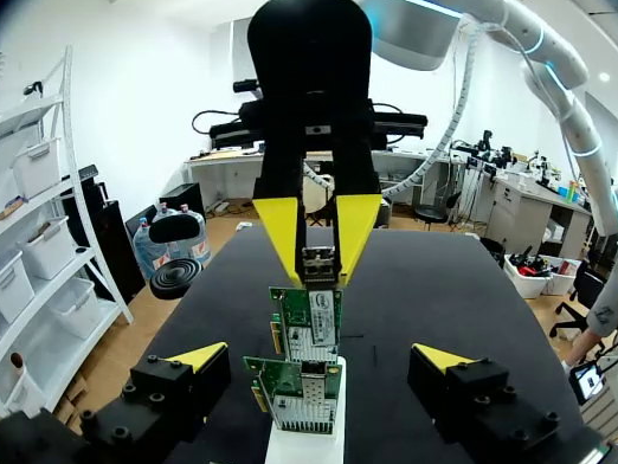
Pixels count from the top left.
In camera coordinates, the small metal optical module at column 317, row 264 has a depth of 0.10 m.
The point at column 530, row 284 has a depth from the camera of 1.22 m.
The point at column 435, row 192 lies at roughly 2.63 m from the camera.
